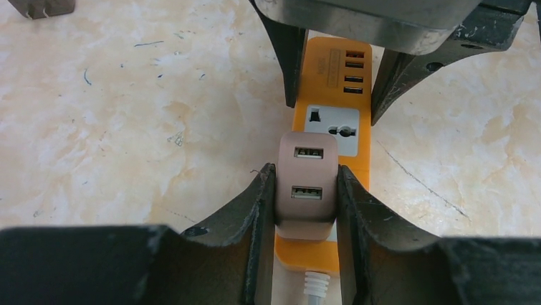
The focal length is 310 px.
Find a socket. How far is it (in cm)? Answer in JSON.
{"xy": [330, 120], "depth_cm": 19.2}
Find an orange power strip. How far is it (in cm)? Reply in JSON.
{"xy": [334, 90], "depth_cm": 20.2}
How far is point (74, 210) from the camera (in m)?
0.197
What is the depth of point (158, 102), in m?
0.236
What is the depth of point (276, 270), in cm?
18.3
